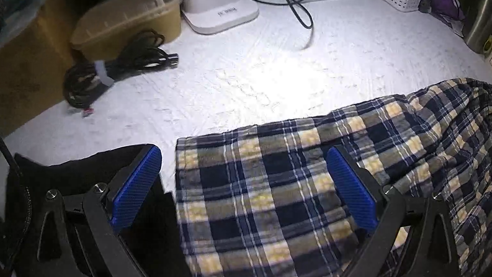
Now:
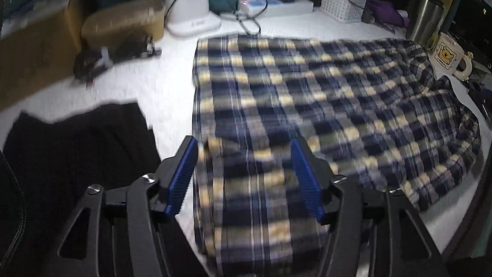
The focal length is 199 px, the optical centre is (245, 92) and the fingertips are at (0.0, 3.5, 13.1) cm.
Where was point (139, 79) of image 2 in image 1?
[147, 102]
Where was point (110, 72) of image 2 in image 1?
[111, 92]
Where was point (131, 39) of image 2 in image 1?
[134, 45]
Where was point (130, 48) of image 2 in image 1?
[133, 57]
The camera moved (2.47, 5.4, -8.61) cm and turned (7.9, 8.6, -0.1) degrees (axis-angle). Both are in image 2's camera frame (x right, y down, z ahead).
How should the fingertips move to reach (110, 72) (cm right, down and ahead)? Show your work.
Match in image 1: (111, 92)
Lens distortion: too large to triangulate
Estimated depth ≈ 25.2 cm
Right of the camera ≈ -20.8 cm
Down from the camera ≈ -3.1 cm
Offset = (right, down, depth) − fingertips = (-20.8, -3.1, 25.2) − (0.0, 3.5, 13.1) = (-20.8, -6.6, 12.1) cm
Would closing now pinch that exact spot? no
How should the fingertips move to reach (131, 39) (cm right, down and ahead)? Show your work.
Match in image 1: (134, 45)
Lens distortion: too large to triangulate
Estimated depth ≈ 27.2 cm
Right of the camera ≈ -18.3 cm
Down from the camera ≈ -8.3 cm
Offset = (right, down, depth) − fingertips = (-18.3, -8.3, 27.2) − (0.0, 3.5, 13.1) = (-18.3, -11.8, 14.1) cm
Would closing now pinch that exact spot? no
